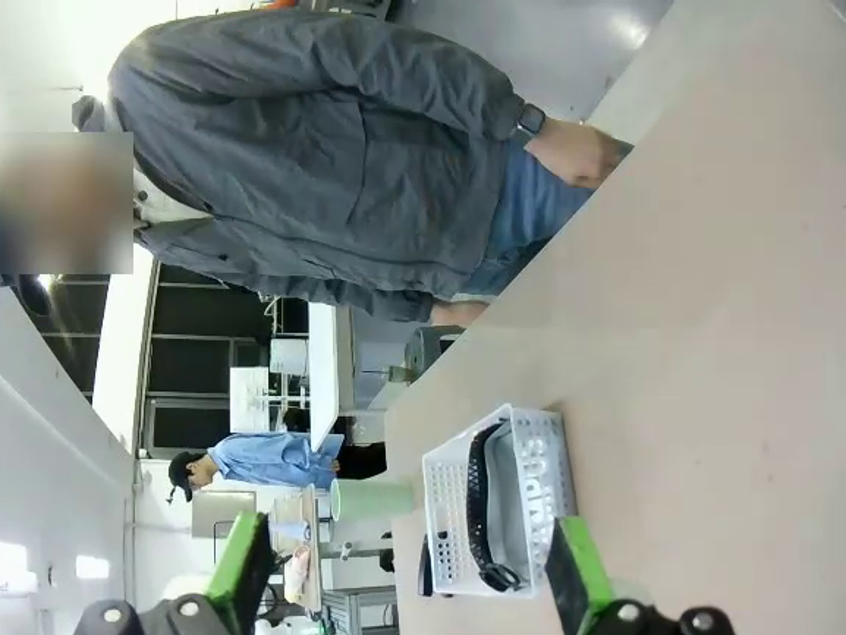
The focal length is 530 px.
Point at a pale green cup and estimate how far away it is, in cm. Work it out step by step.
Location: (368, 499)
Opposite edges: (372, 480), (372, 518)
Size in the image = 518 - 480 = 38 px
Real size: about 7.8 cm
Distance = focal length * real size / size in the image = 530 * 7.8 / 38 = 108.8 cm
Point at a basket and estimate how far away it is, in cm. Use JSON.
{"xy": [534, 497], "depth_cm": 53.0}
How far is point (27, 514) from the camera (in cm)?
262.7
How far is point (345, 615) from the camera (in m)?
2.238
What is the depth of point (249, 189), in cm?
64.8
